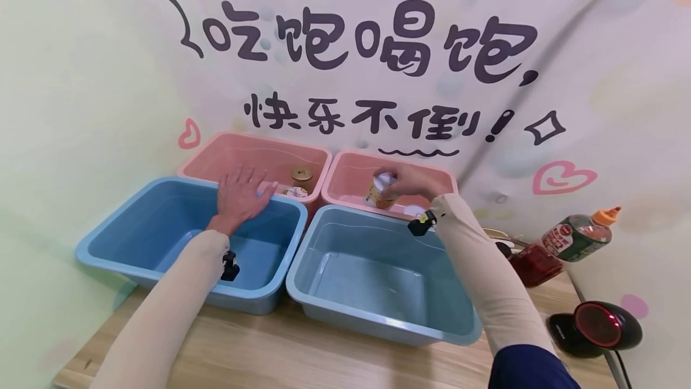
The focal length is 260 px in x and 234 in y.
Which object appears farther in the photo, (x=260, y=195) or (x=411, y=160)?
(x=411, y=160)

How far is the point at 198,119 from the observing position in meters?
0.606

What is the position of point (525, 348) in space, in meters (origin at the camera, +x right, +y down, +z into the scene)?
(0.189, 0.179, 0.272)

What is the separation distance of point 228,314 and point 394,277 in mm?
378

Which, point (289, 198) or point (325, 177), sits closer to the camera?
point (289, 198)

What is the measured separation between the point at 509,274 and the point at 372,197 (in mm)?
303

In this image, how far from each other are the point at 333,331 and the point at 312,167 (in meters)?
0.454

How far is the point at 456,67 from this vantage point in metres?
0.496

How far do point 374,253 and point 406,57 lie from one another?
0.477m

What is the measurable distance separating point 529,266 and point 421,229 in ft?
1.257

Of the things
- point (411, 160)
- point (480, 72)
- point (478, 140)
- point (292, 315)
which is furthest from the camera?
point (411, 160)

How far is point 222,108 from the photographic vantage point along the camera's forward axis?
0.634m

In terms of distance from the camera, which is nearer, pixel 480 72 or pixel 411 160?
pixel 480 72

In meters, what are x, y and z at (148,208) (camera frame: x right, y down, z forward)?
(-0.407, 0.032, 0.528)

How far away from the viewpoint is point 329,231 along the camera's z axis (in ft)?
1.976

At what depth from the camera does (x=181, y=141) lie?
0.567 m

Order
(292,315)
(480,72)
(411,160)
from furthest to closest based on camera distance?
1. (411,160)
2. (292,315)
3. (480,72)

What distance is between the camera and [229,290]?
38.7 centimetres

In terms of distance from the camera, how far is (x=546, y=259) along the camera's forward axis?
0.587 m

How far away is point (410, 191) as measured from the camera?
1.561 feet

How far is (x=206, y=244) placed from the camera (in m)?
0.382

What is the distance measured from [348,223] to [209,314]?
34.7 cm

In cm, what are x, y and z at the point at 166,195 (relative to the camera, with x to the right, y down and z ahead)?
(-38.7, 0.3, 55.4)
